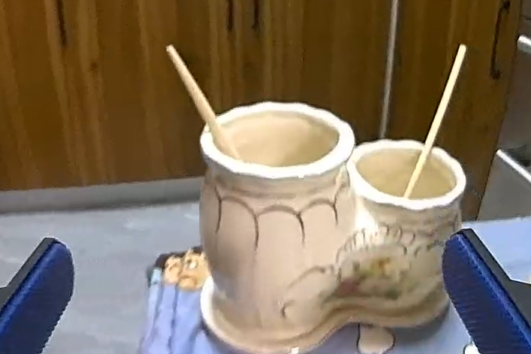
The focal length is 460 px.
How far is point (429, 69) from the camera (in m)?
1.04
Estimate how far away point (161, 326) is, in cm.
29.6
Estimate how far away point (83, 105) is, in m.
1.11
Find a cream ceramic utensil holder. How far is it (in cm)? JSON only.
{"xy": [278, 213], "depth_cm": 23.0}
